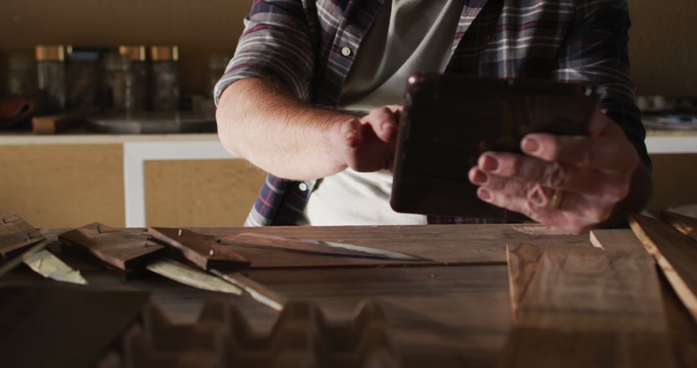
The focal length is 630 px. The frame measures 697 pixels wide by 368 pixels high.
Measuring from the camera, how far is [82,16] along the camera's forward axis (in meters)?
2.22

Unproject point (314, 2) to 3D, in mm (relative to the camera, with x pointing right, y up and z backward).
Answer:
(-66, 350, -1215)

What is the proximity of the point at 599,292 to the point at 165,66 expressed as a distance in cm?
194

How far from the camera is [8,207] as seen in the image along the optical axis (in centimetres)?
188

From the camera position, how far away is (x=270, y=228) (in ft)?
2.55

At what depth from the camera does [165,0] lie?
223 centimetres

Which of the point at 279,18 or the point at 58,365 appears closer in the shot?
the point at 58,365

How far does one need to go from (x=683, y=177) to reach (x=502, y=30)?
1.44 meters

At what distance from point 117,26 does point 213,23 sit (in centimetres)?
34

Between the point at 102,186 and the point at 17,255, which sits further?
the point at 102,186

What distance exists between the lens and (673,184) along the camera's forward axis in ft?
7.36

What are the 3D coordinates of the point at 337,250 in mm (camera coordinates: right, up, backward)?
(-12, -72, -680)

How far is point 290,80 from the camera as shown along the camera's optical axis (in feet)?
3.82

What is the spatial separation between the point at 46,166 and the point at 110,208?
0.71ft

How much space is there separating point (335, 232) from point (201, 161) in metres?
1.21

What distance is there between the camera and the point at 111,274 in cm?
62

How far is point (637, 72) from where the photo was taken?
238cm

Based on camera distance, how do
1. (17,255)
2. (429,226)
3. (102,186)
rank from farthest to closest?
(102,186), (429,226), (17,255)

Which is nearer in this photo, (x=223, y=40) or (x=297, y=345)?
(x=297, y=345)

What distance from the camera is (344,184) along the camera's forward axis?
3.94ft

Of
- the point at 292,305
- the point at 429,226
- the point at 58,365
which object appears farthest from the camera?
the point at 429,226

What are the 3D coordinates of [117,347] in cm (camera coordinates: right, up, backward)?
(-16, -12, -45)

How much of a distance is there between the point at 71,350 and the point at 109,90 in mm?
1979
